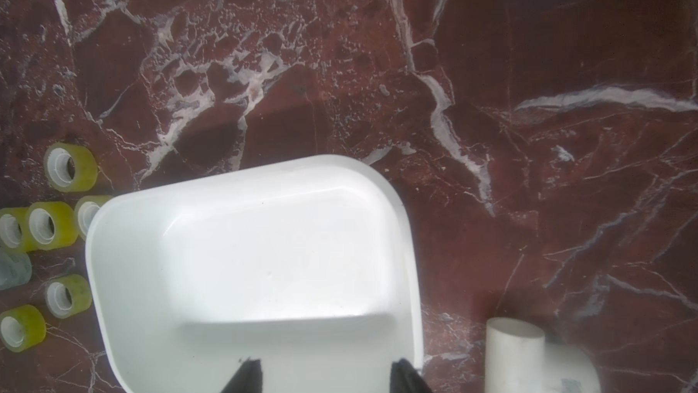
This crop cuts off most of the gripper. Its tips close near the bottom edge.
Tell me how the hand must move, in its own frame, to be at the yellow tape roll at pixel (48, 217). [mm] left: 311, then down: 36, then forward: 199
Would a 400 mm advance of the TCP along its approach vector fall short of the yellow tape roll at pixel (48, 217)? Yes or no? No.
